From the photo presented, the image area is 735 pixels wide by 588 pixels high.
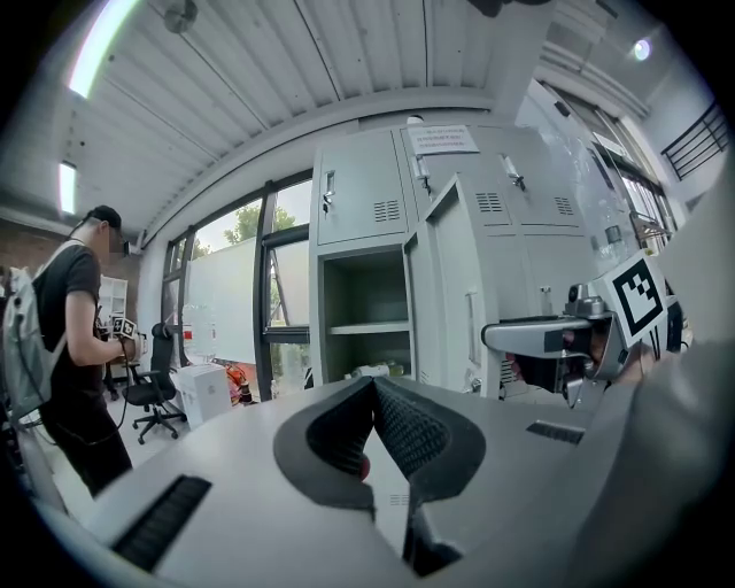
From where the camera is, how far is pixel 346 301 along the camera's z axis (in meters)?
0.702

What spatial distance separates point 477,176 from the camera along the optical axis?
402 millimetres

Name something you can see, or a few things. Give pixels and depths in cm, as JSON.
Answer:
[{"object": "door", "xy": [459, 288], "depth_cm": 23.6}]

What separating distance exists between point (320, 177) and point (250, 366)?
1731 millimetres

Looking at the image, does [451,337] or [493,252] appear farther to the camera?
[493,252]

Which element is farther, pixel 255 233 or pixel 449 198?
pixel 255 233

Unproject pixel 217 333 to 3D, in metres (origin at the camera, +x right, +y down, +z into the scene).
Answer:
(-1.699, 0.452, 1.559)

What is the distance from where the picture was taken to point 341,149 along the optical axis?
1.664ft

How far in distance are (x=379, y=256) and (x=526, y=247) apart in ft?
1.367

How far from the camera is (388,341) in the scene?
0.788 m

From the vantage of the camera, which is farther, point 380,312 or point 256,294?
point 256,294

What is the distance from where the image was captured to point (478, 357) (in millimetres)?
187

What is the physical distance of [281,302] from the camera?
4.893ft

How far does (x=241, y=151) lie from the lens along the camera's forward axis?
44.88 inches

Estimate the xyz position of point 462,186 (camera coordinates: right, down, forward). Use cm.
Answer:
(12.0, -13.8, 18.6)

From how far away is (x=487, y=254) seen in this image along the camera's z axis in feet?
0.585

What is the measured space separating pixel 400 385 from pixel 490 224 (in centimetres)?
48.1

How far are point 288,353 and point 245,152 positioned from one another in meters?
1.899
